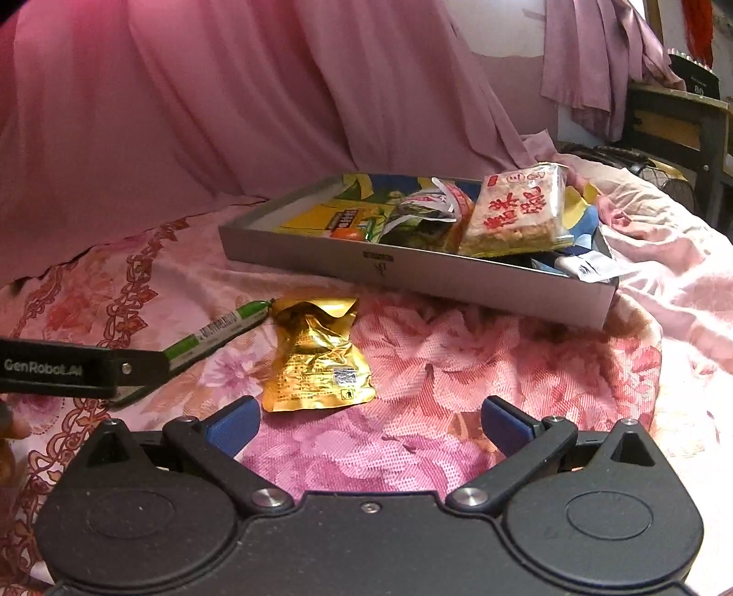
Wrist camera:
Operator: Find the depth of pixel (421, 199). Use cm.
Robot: 30.5cm
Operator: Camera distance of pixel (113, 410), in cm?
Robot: 17.7cm
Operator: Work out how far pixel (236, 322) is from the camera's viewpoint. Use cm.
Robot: 23.5cm
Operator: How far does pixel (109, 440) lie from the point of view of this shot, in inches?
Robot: 2.7in
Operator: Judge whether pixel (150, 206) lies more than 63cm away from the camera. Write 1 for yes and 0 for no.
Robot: 0
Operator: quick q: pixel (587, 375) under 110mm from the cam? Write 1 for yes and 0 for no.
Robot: 0
